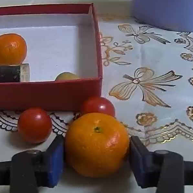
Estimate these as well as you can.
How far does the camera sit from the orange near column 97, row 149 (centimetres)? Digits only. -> 12.4
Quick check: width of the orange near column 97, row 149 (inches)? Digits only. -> 1.4
